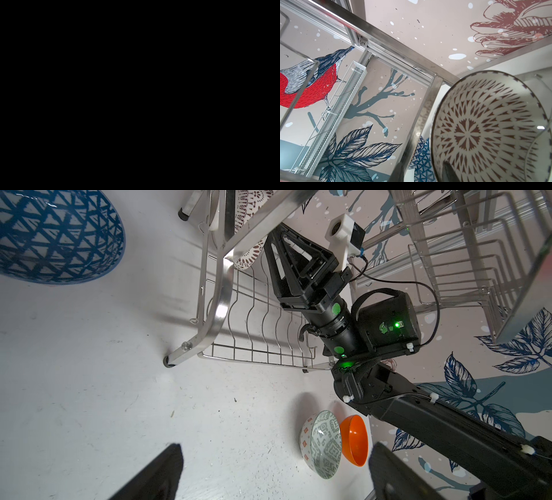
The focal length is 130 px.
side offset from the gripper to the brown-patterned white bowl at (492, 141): right 3.1 inches
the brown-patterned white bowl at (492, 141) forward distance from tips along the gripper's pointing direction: 1.7 inches
